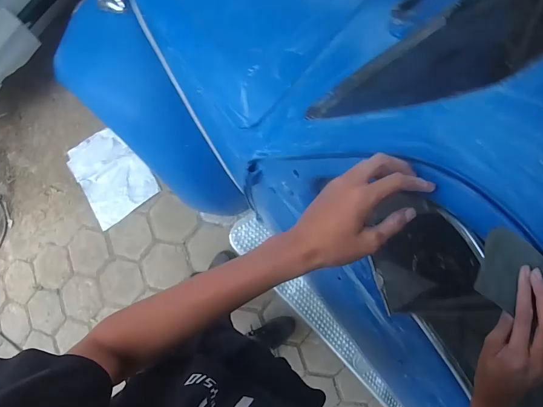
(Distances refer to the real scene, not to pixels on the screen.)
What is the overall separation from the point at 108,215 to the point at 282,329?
86.6cm

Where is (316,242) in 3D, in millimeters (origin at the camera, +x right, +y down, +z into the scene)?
(41, 35, 339)

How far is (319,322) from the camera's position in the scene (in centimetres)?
120.7

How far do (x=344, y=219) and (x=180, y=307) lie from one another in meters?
0.173

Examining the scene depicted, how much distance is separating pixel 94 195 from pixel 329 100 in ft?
4.075

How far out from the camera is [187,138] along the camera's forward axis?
0.923m

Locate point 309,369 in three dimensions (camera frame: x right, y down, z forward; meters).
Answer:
(0.166, 0.663, 1.393)

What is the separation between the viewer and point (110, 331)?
1.040 ft

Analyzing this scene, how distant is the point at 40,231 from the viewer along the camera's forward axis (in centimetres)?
143.9

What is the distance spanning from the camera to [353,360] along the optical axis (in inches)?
47.08

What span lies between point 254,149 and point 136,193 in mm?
944

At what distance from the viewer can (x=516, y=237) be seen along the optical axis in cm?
29.7

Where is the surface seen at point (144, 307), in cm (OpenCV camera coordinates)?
(-12.2, 9.8, 33.1)

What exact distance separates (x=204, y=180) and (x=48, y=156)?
1027 millimetres

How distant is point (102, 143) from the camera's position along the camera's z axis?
1530mm

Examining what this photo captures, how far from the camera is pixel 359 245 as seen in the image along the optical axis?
33.6 cm

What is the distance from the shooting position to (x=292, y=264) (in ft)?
1.115
